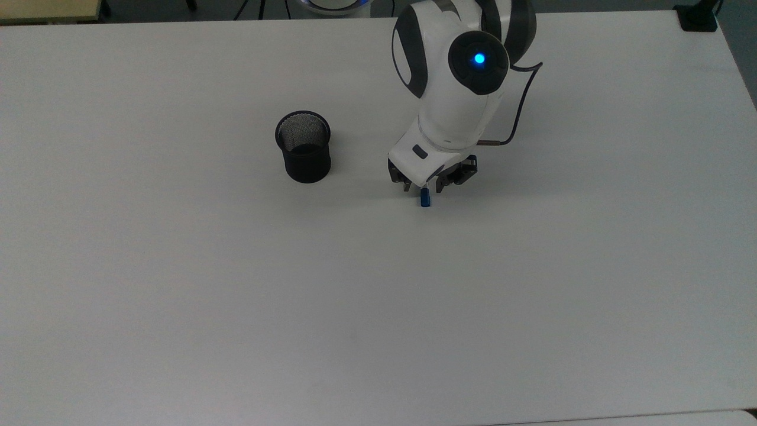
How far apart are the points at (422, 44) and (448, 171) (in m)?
0.206
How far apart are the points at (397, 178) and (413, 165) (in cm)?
15.3
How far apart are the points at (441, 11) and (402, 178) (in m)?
0.294
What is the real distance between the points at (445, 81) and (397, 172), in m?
0.260
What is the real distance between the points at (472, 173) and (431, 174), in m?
0.155
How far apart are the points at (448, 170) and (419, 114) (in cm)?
10.7
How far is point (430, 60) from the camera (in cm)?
60.6
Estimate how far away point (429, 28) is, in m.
0.611
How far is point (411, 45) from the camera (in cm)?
62.3
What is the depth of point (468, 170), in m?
0.815
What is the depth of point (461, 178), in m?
0.838
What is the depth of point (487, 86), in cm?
56.9
